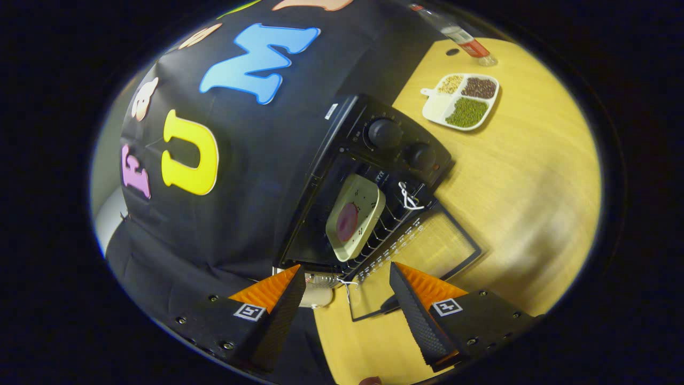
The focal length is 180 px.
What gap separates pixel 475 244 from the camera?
131 mm

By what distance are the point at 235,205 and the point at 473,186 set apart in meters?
0.67

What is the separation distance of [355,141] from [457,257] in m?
0.19

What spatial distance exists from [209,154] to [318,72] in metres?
0.42

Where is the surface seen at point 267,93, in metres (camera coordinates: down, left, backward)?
(-0.309, 0.204, -0.346)

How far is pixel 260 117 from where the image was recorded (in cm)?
38.6

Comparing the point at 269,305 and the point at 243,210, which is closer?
the point at 269,305

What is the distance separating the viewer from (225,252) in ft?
2.00

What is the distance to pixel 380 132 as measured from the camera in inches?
6.40

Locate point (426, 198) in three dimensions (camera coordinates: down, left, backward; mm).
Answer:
(3, -112, -217)

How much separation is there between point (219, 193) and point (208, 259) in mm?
438

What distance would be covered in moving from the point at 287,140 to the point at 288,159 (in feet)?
0.21

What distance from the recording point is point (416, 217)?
23.4 cm

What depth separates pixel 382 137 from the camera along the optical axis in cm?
16.6

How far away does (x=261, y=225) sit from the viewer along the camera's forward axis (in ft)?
2.00

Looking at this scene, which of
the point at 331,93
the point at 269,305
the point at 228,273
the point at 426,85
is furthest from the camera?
the point at 228,273

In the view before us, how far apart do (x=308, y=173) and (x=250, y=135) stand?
1.150 feet

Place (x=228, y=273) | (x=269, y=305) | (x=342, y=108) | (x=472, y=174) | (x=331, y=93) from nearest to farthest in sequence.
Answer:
(x=269, y=305) < (x=342, y=108) < (x=472, y=174) < (x=331, y=93) < (x=228, y=273)

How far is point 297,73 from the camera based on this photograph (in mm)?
328

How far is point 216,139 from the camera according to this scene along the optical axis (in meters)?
0.39

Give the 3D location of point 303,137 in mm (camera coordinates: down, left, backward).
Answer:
(-186, 113, -445)

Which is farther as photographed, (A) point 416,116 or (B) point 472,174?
(A) point 416,116

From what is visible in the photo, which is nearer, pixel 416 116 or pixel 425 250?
pixel 425 250
